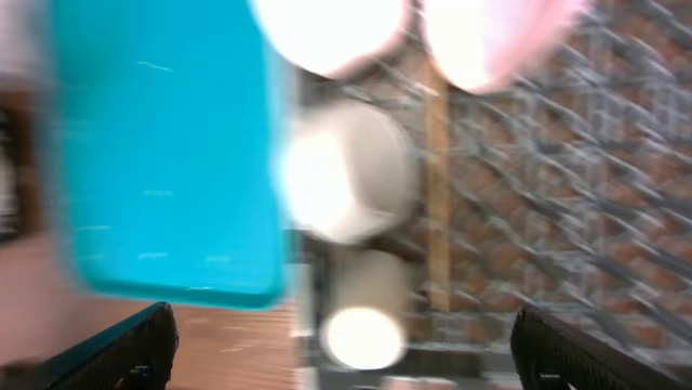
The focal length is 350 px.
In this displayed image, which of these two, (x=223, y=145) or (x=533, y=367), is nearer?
(x=533, y=367)

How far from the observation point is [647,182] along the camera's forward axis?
0.319 metres

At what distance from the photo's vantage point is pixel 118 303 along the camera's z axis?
45.4 cm

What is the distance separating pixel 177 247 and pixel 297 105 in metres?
0.256

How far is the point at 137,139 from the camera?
41.1cm

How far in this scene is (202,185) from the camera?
404mm

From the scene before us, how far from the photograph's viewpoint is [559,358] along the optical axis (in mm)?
75

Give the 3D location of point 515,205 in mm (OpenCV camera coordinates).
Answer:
(169, 11, 343)

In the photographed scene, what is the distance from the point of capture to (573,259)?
0.338m

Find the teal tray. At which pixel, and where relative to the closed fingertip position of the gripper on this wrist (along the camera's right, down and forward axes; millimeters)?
(162, 152), offset (-209, -83, 312)

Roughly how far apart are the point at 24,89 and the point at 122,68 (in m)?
0.145

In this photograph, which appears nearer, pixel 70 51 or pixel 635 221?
pixel 635 221

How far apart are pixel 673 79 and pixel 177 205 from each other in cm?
50.8

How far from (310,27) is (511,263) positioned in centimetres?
28.7

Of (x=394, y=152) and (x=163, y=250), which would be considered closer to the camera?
(x=394, y=152)

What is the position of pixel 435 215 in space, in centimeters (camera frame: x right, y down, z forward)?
(9.4, 2.2, 35.8)

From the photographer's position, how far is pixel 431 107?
343mm

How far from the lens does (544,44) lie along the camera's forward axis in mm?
317
